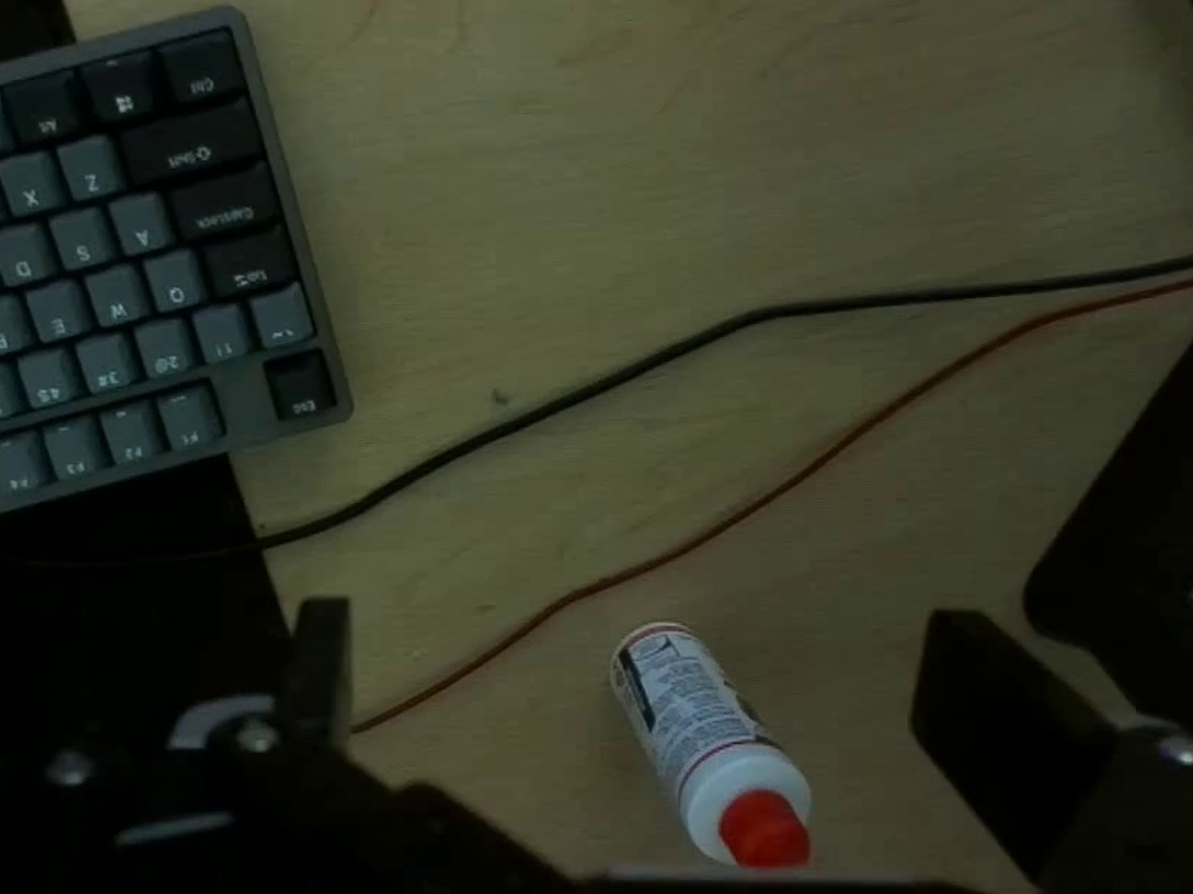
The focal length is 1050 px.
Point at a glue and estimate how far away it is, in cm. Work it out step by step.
Position in the image: (686, 714)
Opposite edges: (659, 778), (762, 726)
Apparent span = √((762 - 659)² + (778 - 726)²) = 115 px
Physical span ≈ 3.9 cm
Depth = focal length · physical span / apparent span = 1050 · 3.9 / 115 = 35.6 cm
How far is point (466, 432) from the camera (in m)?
0.386
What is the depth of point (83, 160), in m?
0.315
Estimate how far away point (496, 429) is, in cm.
38.3
